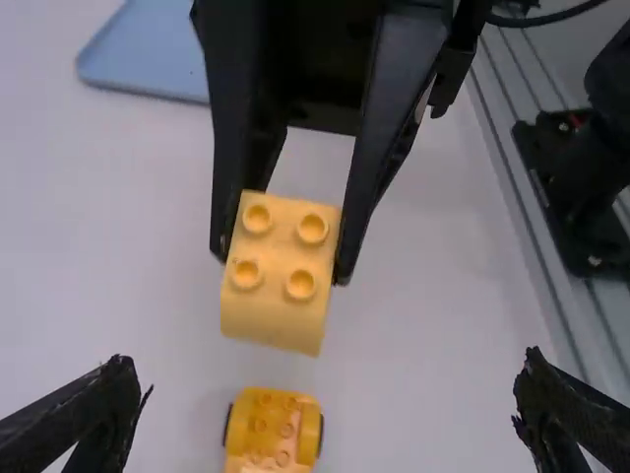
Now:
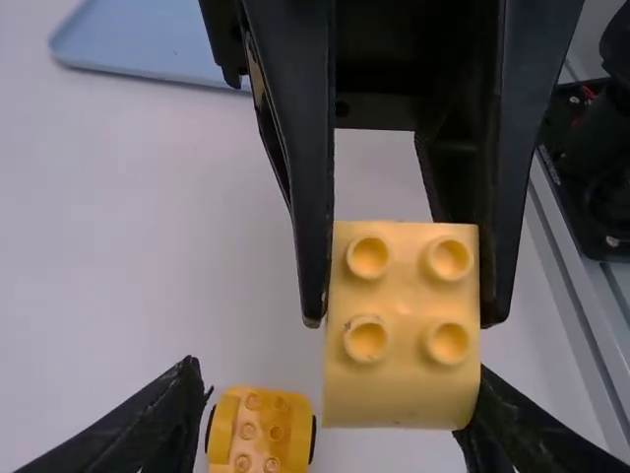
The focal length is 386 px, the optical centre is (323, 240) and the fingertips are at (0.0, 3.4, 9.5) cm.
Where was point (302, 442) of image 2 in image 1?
[311, 438]
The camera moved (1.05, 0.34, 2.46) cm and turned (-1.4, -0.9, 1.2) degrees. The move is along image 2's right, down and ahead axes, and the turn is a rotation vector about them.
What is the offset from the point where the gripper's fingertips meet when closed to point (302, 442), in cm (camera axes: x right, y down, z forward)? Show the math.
Match in image 1: (311, 438)
Lens distortion: small
Corrected for the turn = (311, 438) rotated by (1.4, 0.9, -1.2) degrees = (321, 426)
Shift in x = 321 − 302 = 19 px
Pixels from centre = 321 − 323 = -2 px
Depth = (focal length × move right − pixels from centre × move ahead) / shift = (386 × 1.05 − (-2) × 2.46) / 19 = (405.3 − (-4.92)) / 19 = 410.22 / 19 = 21.6 cm
Right of the camera ≈ -1.2 cm
Down from the camera ≈ 11.5 cm
From the fingertips = (right, down, depth) − fingertips = (-1.2, 11.5, 21.6) − (0.0, 3.4, 9.5) = (-1.2, 8.1, 12.1) cm
Between the fingers? no
